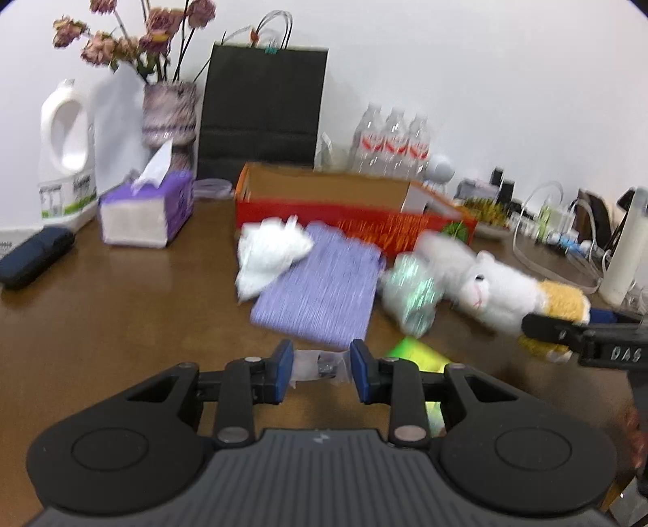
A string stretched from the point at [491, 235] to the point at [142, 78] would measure 0.805 m.
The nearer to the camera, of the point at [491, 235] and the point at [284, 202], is the point at [284, 202].
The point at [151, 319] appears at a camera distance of 0.230 m.
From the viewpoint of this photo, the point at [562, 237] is 0.645 m away.
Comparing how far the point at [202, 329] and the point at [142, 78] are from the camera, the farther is the point at [142, 78].
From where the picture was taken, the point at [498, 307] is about 0.210 m away.
